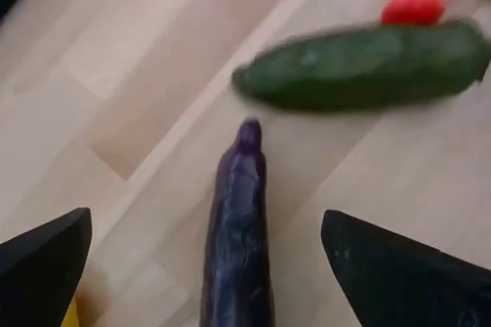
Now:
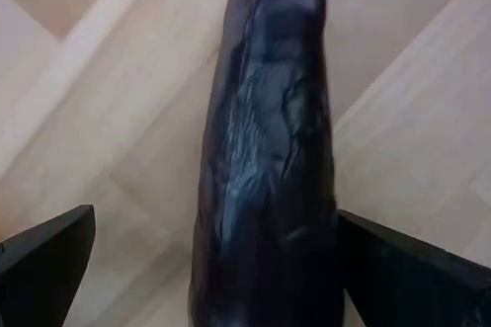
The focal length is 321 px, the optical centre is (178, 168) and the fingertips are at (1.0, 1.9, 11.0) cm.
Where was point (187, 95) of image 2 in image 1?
[196, 214]
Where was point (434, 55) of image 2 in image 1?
[331, 195]
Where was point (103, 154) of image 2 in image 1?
[148, 246]
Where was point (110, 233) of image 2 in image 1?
[152, 292]
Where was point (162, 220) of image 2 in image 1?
[183, 286]
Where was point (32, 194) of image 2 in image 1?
[106, 267]
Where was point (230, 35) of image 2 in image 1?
[218, 191]
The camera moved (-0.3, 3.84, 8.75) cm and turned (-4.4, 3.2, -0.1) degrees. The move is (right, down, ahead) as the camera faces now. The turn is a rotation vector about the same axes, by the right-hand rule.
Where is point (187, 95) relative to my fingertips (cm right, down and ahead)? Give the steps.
In image 1: (196, 214)
Lens distortion: small
With the camera's turn undone = (196, 214) rotated by (4.4, -3.2, 0.1) degrees = (178, 189)
Parallax in y = 189 - 95 = 94 px
Pixels from centre = 189 - 168 = 21 px
Depth = (focal length × move down - pixels from centre × move ahead) / parallax = (321 × 3.84 - 21 × 8.75) / 94 = (1232.64 - 183.75) / 94 = 1048.89 / 94 = 11.2 cm
Right of the camera = (x - centre x) × depth / focal length = (187 - 178) × 11.2 / 321 = 0.3 cm
Down from the camera = (y - centre y) × depth / focal length = (95 - 168) × 11.2 / 321 = -2.5 cm
From the fingertips = (right, down, depth) - fingertips = (0.3, -2.5, 11.2) - (1.0, 1.9, 11.0) = (-0.7, -4.4, 0.2) cm
Is that point where the fingertips would close? no
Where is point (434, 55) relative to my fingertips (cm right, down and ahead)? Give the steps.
In image 1: (331, 195)
Lens distortion: small
With the camera's turn undone = (331, 195) rotated by (4.4, -3.2, 0.1) degrees = (309, 170)
Parallax in x = 309 - 434 = -125 px
Pixels from centre = 309 - 178 = 131 px
Depth = (focal length × move right - pixels from centre × move ahead) / parallax = (321 × (-0.3) - 131 × 8.75) / (-125) = (-96.3 - 1146.25) / (-125) = -1242.55 / (-125) = 9.9 cm
Right of the camera = (x - centre x) × depth / focal length = (434 - 178) × 9.9 / 321 = 7.9 cm
Down from the camera = (y - centre y) × depth / focal length = (55 - 168) × 9.9 / 321 = -3.5 cm
From the fingertips = (right, down, depth) - fingertips = (7.9, -3.5, 9.9) - (1.0, 1.9, 11.0) = (6.9, -5.4, -1.1) cm
Is that point where the fingertips would close? no
